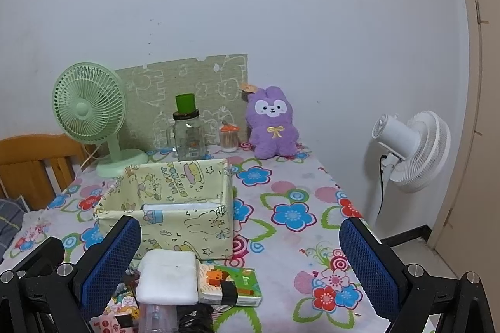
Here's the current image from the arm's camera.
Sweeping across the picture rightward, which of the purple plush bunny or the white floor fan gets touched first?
The purple plush bunny
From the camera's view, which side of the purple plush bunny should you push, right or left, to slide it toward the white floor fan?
Left
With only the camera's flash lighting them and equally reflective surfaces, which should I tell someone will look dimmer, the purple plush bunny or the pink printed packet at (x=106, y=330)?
The purple plush bunny
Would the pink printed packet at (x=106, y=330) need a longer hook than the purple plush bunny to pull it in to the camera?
No
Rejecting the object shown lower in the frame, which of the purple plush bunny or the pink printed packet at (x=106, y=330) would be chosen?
The purple plush bunny
